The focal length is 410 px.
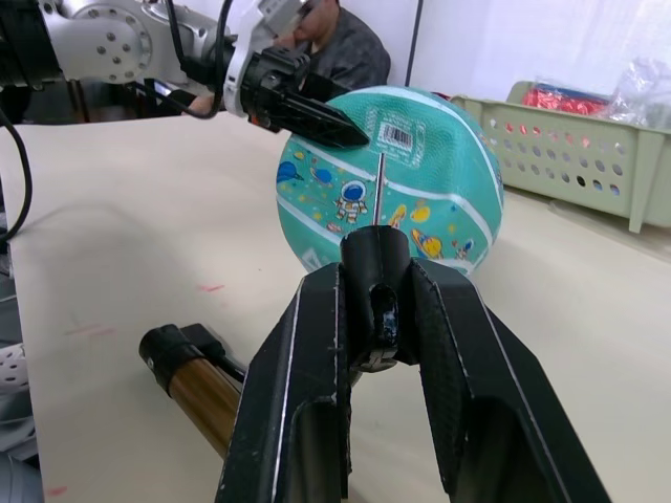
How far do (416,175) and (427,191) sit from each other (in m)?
0.014

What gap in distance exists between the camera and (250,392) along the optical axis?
0.062m

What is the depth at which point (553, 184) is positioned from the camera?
0.518 metres

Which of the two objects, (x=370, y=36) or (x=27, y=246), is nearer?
(x=27, y=246)

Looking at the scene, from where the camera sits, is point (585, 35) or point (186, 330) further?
point (585, 35)

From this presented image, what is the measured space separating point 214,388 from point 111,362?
3.54 inches

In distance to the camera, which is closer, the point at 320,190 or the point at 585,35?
the point at 320,190

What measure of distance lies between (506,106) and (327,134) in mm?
329

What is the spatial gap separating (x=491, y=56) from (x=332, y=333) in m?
0.947

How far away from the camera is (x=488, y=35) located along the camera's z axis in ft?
2.787

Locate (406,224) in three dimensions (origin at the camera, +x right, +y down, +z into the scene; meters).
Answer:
(0.046, -0.016, 0.268)

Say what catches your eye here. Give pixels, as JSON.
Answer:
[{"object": "needle", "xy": [379, 189]}]

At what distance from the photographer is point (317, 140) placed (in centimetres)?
30.6

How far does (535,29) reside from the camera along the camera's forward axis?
779 millimetres

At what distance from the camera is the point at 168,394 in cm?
24.9

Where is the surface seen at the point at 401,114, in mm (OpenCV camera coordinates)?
(46, -93, 285)

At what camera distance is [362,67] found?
1.104m

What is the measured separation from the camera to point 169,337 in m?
0.255
